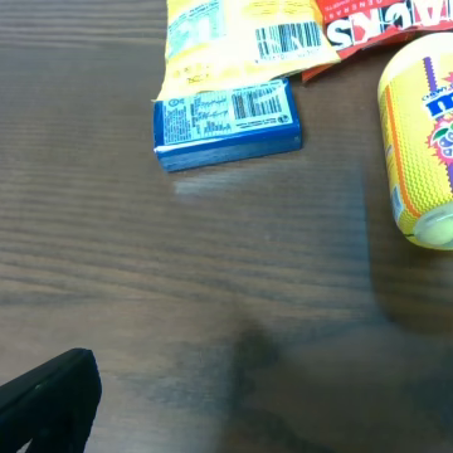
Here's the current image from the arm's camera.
fingertips → the blue Oreo pack located at x=227, y=125	5.9 in
required lateral move for the yellow packet located at x=242, y=42	left
tool tip to the yellow packet located at x=242, y=42 along axis	7.4 in
Up or down in image to aim the gripper at the yellow packet located at x=242, y=42	up
